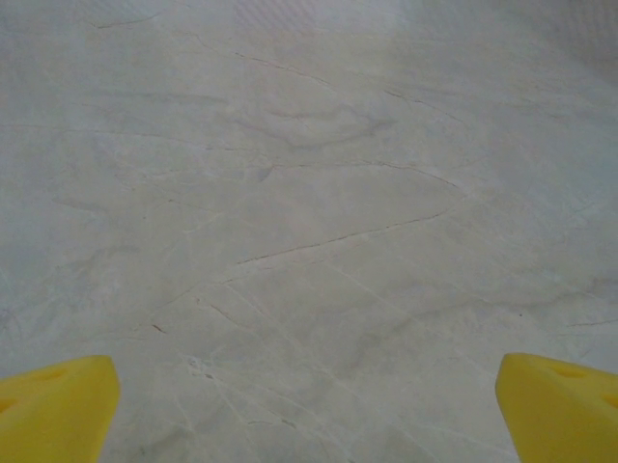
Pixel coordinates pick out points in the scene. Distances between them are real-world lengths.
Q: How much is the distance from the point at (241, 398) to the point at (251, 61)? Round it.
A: 21 cm
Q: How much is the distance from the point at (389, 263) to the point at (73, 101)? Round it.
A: 20 cm
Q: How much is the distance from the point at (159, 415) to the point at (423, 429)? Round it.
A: 9 cm
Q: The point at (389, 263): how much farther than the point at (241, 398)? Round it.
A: 3 cm
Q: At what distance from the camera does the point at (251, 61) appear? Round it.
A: 25 cm
